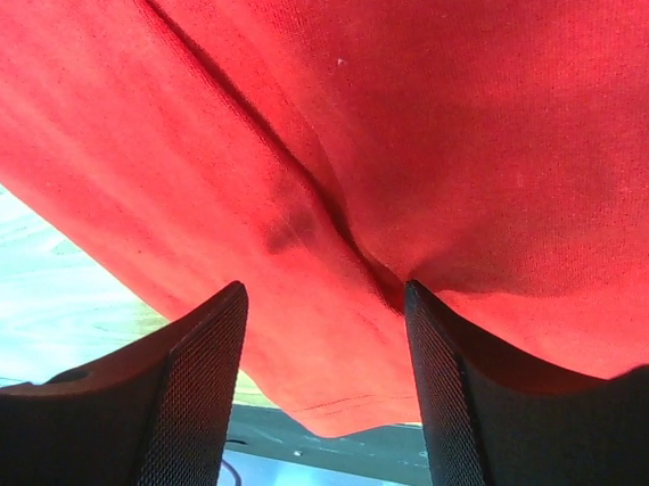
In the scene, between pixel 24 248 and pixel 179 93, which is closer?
pixel 179 93

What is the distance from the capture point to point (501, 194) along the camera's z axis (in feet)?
0.361

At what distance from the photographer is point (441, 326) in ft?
0.340

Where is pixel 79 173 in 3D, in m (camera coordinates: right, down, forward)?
(-0.088, -0.025, 0.163)

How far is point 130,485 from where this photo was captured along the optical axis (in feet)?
0.239

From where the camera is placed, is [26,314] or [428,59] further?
[26,314]

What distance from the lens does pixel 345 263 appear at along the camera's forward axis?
147 mm

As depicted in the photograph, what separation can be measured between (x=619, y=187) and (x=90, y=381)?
0.113 meters

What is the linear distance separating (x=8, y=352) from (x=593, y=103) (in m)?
0.518

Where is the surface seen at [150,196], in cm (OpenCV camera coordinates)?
(-6.1, -1.6, 15.9)

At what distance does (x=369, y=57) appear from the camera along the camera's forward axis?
0.096 meters

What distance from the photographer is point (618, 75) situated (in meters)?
0.080

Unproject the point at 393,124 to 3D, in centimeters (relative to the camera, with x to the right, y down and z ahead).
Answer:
(1.7, -2.9, 10.7)

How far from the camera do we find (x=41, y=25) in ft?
0.389

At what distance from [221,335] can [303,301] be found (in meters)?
0.058

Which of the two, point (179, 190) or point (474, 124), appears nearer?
point (474, 124)

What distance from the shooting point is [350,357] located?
19.5cm

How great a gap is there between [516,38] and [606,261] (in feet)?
0.213

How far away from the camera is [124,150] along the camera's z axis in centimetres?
14.6

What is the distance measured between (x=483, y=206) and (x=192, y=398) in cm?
8.4

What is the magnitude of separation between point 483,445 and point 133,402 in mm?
55

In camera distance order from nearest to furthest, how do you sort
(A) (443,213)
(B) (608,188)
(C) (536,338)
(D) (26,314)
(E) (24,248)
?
(B) (608,188) → (A) (443,213) → (C) (536,338) → (E) (24,248) → (D) (26,314)

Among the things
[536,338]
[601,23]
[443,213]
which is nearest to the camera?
[601,23]
